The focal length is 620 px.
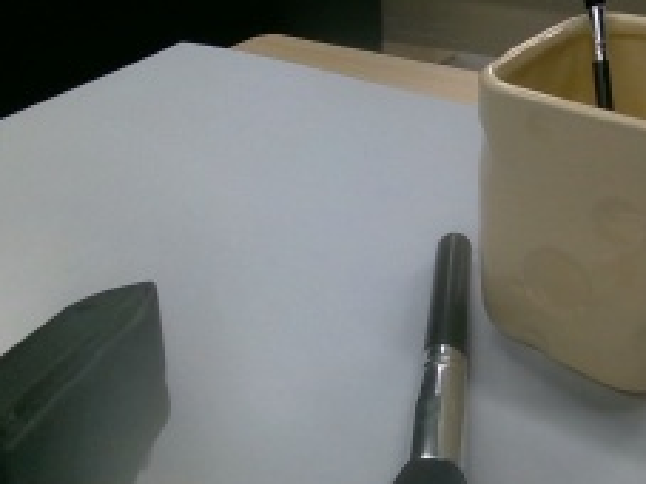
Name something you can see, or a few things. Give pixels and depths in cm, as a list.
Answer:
- slim spoolie brush (601,46): 21.6 cm
- cup (633,195): 16.4 cm

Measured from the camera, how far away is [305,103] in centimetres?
46.4

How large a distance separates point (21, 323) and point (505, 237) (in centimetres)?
23.1

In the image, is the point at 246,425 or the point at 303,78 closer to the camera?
the point at 246,425

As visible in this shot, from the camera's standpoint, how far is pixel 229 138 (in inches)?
17.15

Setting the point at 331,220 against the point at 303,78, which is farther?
the point at 303,78

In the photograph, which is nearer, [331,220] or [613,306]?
[613,306]

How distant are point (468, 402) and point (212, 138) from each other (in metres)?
0.283

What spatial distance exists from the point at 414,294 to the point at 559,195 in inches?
4.20

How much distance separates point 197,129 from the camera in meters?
0.455

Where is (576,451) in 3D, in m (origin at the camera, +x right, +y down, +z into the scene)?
(0.086, 0.071, 0.200)

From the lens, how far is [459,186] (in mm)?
343

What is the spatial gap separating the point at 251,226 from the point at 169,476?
15.3cm

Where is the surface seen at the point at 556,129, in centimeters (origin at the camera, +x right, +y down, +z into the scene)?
(6.7, -3.2, 17.3)

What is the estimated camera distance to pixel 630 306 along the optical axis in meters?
0.184

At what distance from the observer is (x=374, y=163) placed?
0.377 meters

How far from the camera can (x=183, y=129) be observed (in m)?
0.458

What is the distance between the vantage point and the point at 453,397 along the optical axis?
20.8cm
